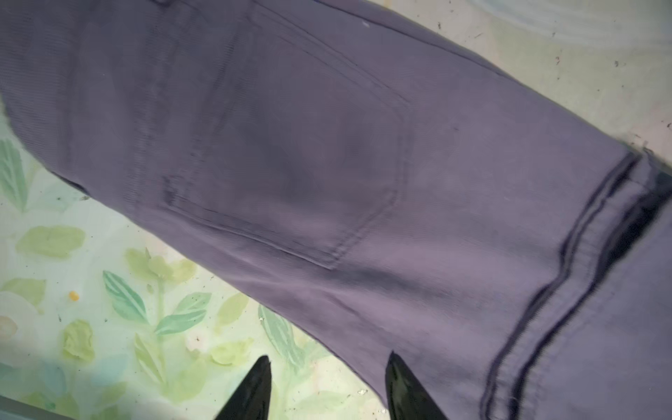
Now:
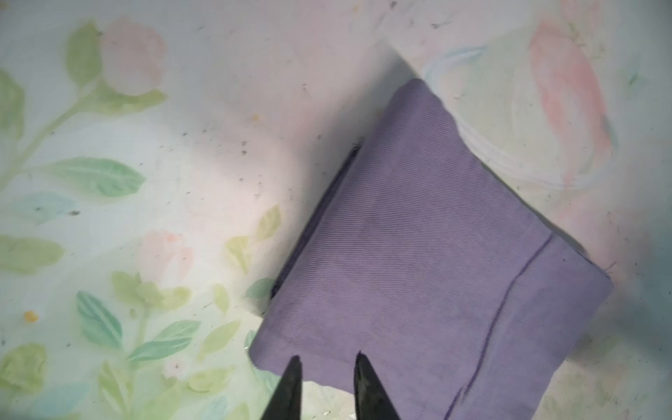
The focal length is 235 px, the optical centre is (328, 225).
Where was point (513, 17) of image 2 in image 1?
out of view
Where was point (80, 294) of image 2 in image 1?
[105, 273]
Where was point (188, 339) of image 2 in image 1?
[203, 311]
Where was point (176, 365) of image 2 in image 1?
[197, 338]
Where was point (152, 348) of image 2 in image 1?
[173, 322]
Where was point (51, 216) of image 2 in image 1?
[69, 203]
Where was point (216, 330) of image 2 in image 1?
[227, 302]
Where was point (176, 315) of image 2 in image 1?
[187, 288]
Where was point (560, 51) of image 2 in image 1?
out of view
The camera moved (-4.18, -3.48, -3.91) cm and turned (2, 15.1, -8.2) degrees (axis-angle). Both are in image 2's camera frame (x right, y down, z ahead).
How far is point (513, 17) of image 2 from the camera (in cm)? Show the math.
Match in image 1: out of view, so can't triangulate
Depth by eye ≈ 22.2 cm
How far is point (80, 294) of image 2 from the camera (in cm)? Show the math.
Match in image 1: (105, 273)
Lens distortion: small
Corrected for the turn = (105, 273) rotated by (-2, -15.1, 8.2) degrees = (-68, 251)
Disparity in x = -68 - 80 = -148 px
Pixels from centre = -68 - 328 = -396 px
Depth = (focal length · move right - pixels from centre · move ahead) / disparity = (235 · (-4.18) - (-396) · (-3.91)) / (-148) = (-982.3 - 1548.36) / (-148) = -2530.66 / (-148) = 17.1 cm
